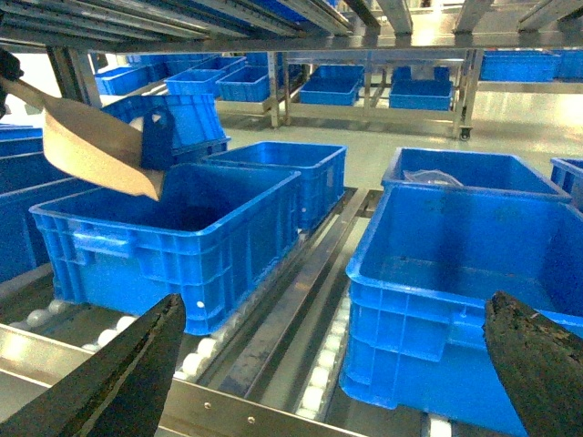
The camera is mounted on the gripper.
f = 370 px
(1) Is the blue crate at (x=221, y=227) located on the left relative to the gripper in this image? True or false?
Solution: True
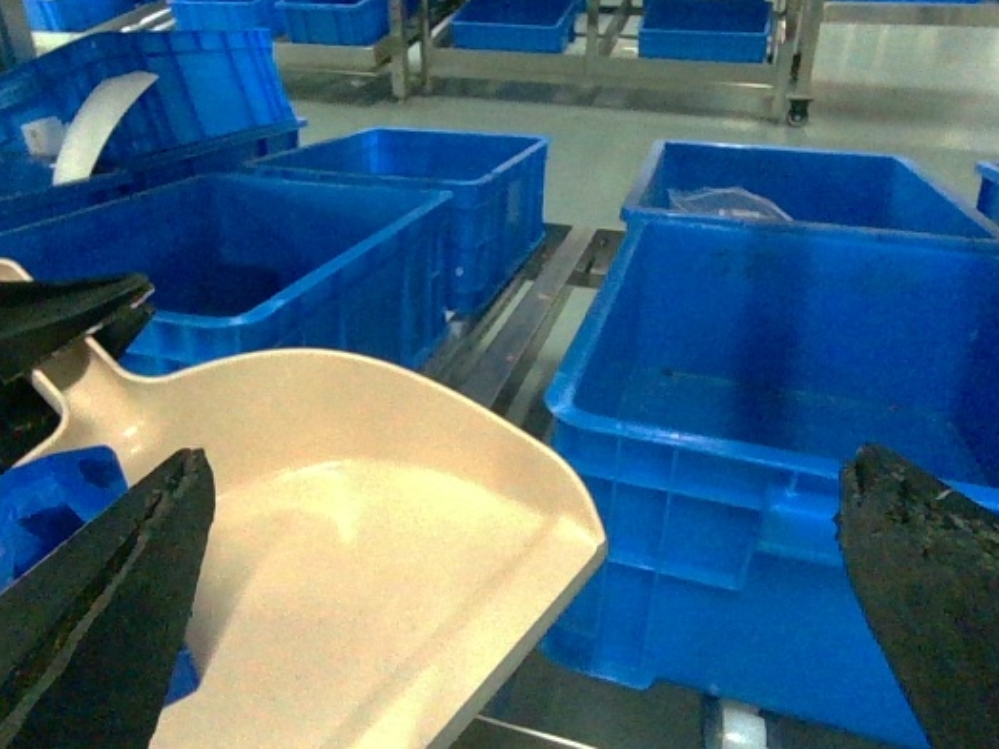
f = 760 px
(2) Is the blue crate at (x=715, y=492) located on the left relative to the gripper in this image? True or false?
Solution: False
